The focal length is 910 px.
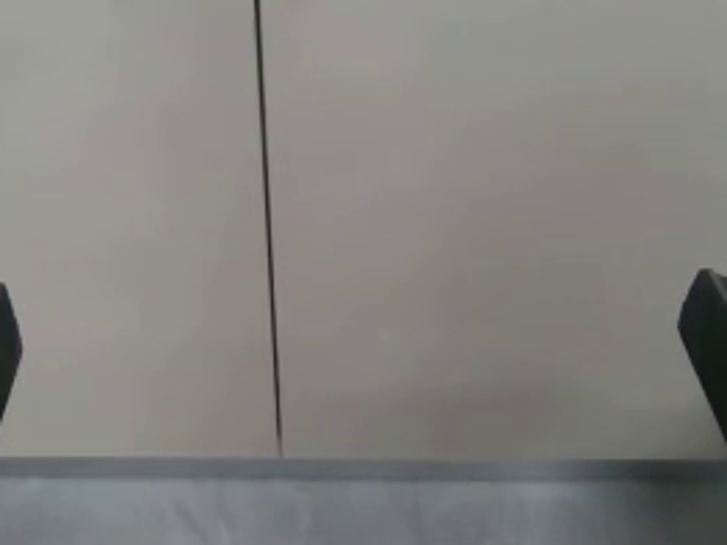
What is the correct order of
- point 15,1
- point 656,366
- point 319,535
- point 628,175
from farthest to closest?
point 319,535
point 656,366
point 628,175
point 15,1

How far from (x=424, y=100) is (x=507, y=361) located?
21.7 centimetres

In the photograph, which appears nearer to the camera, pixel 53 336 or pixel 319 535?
pixel 53 336

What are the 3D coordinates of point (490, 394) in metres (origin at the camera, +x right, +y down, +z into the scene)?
(0.085, 0.084, 0.624)

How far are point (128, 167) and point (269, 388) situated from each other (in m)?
0.202

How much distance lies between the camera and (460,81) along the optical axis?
0.442 meters

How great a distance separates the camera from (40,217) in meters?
0.484

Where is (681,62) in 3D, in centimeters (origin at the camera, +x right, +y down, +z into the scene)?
(14.7, -9.7, 44.2)

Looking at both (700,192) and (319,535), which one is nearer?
(700,192)

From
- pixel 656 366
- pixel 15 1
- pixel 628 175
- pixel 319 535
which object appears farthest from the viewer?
pixel 319 535

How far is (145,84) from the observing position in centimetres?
43.0

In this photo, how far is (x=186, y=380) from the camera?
0.595 m

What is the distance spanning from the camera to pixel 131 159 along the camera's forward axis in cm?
46.0

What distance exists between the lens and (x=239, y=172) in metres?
0.470

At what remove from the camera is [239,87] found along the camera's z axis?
0.434 m

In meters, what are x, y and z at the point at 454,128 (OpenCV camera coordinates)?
(0.043, -0.071, 0.460)

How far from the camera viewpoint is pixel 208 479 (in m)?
0.774

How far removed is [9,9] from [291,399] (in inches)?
12.54

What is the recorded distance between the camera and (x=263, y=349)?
0.575 m

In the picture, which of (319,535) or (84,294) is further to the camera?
(319,535)

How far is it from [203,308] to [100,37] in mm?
187

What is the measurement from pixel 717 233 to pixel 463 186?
152mm

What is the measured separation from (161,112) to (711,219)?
12.01 inches
